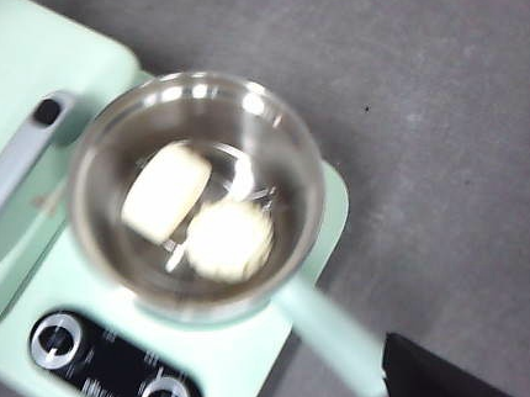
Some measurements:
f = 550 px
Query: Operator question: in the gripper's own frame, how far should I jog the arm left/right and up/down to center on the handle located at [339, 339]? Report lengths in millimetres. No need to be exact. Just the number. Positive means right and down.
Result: (89, 108)
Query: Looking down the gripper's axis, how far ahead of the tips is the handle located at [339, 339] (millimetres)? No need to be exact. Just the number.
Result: 169
